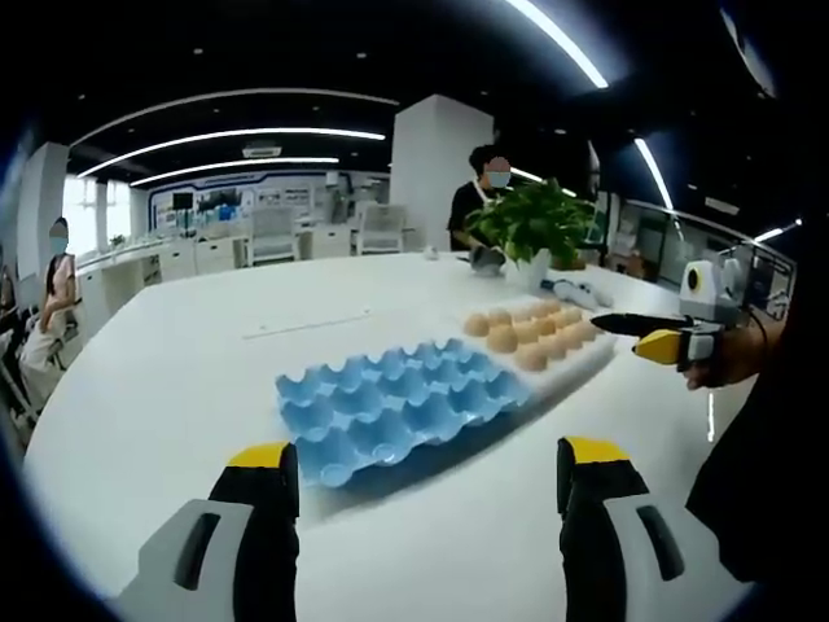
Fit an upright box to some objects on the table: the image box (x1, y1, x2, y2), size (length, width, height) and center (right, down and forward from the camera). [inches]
1. blue egg tray: [276, 340, 531, 487], [9.2, 5.6, 1.6], [-0.4, 3.5, 10.4] in

